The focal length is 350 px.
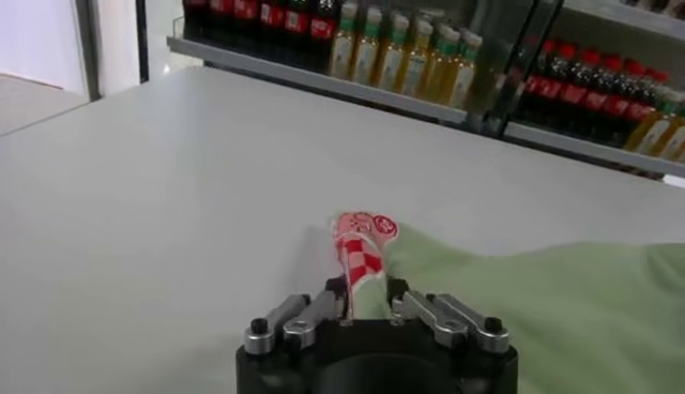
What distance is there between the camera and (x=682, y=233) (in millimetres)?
455

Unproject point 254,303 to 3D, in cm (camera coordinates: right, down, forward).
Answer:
(-5.3, 6.0, 21.0)

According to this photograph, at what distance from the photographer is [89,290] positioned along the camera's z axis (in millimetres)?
190

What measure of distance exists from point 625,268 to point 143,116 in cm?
50.3

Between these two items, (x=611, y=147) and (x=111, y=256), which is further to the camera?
(x=611, y=147)

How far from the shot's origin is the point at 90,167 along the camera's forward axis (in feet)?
0.92

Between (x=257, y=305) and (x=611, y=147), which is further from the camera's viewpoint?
(x=611, y=147)

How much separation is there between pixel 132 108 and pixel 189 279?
265 millimetres

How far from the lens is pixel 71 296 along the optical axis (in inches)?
7.27

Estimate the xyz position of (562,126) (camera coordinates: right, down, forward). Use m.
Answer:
(0.680, -0.234, 1.085)

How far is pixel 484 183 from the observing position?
442mm

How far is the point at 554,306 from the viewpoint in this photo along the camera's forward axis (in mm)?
255

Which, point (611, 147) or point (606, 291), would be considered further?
point (611, 147)

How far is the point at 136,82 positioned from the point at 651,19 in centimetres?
198.9

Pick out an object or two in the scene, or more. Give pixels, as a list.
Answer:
- checked strip [359, 260]

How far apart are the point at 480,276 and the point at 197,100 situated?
1.274ft

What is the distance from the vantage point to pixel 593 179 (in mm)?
561

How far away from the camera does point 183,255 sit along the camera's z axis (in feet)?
0.75
